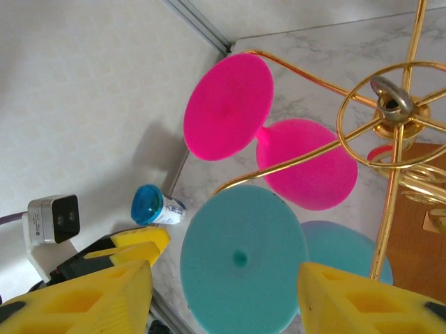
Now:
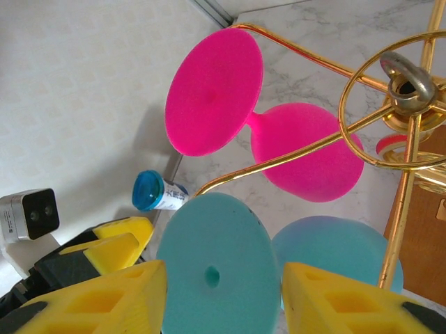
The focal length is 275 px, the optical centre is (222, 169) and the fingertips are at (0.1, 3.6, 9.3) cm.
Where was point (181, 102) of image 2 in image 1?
[198, 115]
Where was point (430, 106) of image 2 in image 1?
[410, 118]
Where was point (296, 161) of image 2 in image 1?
[298, 169]
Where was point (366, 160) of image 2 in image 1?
[361, 161]
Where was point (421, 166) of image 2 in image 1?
[406, 165]
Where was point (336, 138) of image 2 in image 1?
[334, 146]
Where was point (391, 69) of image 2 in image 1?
[379, 89]
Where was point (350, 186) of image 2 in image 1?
[345, 196]
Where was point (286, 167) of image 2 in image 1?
[288, 175]
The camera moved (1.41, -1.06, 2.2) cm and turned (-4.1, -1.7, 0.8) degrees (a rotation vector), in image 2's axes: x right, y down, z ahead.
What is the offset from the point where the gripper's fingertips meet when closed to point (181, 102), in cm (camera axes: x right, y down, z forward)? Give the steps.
Same point in image 1: (198, 115)
Lens distortion: small
With the camera's turn undone = (198, 115) rotated by (4.1, 1.7, -0.8) degrees = (205, 95)
Parallax in x = 205 - 181 = 24 px
Pixels from centre = 205 - 222 = -17 px
Depth = (focal length * move right - pixels from centre * move ahead) / parallax = (275 * 1.41 - (-17) * 2.2) / 24 = (387.75 - (-37.4)) / 24 = 425.15 / 24 = 17.7 cm
Right of the camera = (x - centre x) * depth / focal length = (181 - 222) * 17.7 / 275 = -2.6 cm
Down from the camera = (y - centre y) * depth / focal length = (102 - 169) * 17.7 / 275 = -4.3 cm
Offset = (right, down, depth) - fingertips = (-2.6, -4.3, 17.7) - (0.1, 3.6, 9.3) = (-2.7, -7.9, 8.4) cm
Would closing now pinch that exact spot? no
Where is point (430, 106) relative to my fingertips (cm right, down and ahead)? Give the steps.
Same point in image 1: (410, 118)
Lens distortion: small
With the camera's turn undone = (410, 118) rotated by (4.1, 1.7, -0.8) degrees = (425, 93)
Parallax in y = 93 - 106 = -13 px
Pixels from centre = 93 - 169 = -76 px
Depth = (focal length * move down - pixels from centre * move ahead) / parallax = (275 * (-1.06) - (-76) * 2.2) / (-13) = (-291.5 - (-167.2)) / (-13) = -124.3 / (-13) = 9.6 cm
Right of the camera = (x - centre x) * depth / focal length = (430 - 222) * 9.6 / 275 = 7.3 cm
Down from the camera = (y - centre y) * depth / focal length = (106 - 169) * 9.6 / 275 = -2.2 cm
Offset = (right, down, depth) - fingertips = (7.3, -2.2, 9.6) - (0.1, 3.6, 9.3) = (7.2, -5.8, 0.3) cm
Would closing now pinch that exact spot? no
